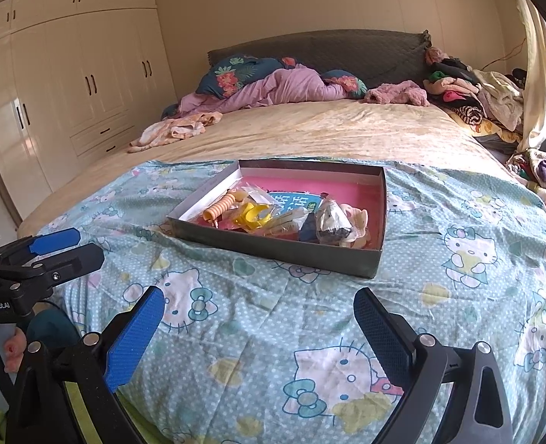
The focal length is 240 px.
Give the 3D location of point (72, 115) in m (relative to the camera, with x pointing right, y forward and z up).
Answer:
(-1.811, 1.389, 0.996)

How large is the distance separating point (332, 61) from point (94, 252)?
214.4 centimetres

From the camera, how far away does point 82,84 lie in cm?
137.2

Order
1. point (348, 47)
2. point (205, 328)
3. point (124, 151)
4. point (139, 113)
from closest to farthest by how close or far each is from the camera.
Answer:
point (205, 328) < point (124, 151) < point (348, 47) < point (139, 113)

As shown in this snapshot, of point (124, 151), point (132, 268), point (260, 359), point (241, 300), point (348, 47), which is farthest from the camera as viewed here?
point (348, 47)

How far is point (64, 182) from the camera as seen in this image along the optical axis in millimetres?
1485

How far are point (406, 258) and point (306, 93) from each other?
55.99 inches

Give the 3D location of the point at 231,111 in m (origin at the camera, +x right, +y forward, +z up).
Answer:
(-0.279, 1.494, 0.768)

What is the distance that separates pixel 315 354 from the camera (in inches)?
7.19

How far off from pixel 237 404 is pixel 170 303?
0.146 m

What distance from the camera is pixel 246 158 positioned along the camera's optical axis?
60.1 centimetres

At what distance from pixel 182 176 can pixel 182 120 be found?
2.504 ft

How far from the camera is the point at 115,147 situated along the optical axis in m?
1.957

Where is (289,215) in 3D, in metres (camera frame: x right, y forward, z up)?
(0.019, 0.280, 0.008)

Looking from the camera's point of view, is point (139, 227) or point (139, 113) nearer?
point (139, 227)

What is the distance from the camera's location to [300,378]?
0.167m

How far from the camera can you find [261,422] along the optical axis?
0.139 meters

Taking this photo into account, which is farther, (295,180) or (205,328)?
(295,180)

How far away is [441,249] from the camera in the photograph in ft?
0.797

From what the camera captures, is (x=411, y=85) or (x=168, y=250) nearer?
(x=168, y=250)

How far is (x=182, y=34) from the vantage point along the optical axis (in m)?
2.022

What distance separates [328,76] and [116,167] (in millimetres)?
1407

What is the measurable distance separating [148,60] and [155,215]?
2.792 meters
